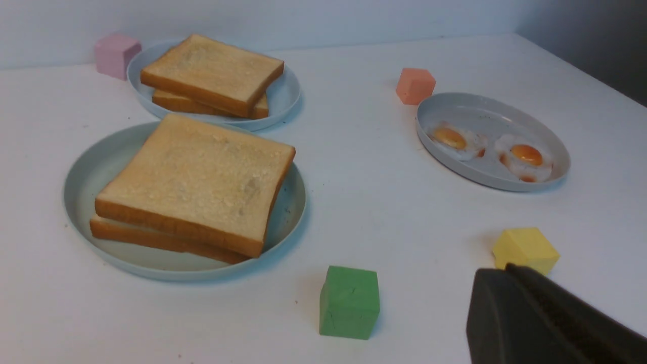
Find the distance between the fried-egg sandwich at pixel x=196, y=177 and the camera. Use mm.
339

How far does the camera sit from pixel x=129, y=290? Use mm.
305

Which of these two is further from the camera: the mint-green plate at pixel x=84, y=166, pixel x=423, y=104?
pixel x=423, y=104

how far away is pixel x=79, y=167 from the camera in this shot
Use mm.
363

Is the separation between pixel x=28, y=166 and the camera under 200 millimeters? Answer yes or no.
no

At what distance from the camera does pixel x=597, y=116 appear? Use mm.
700

